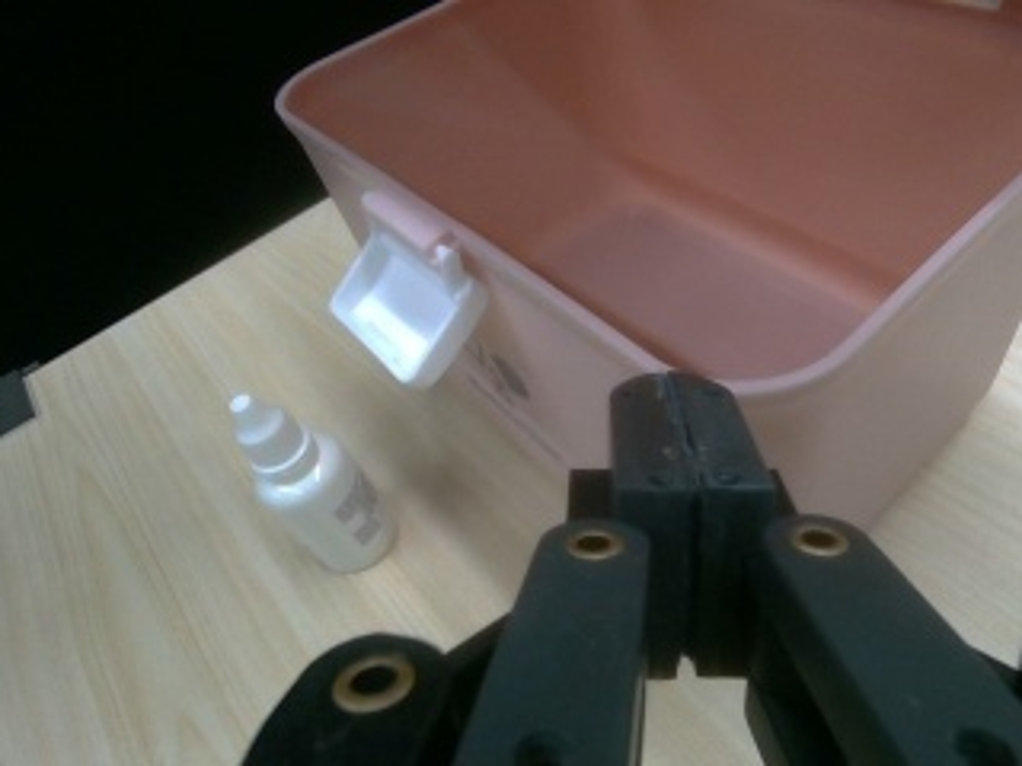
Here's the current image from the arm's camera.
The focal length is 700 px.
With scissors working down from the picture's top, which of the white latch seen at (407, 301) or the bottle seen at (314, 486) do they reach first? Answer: the white latch
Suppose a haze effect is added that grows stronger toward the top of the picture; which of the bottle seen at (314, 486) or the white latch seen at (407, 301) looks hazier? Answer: the white latch
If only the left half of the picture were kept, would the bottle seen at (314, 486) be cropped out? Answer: no
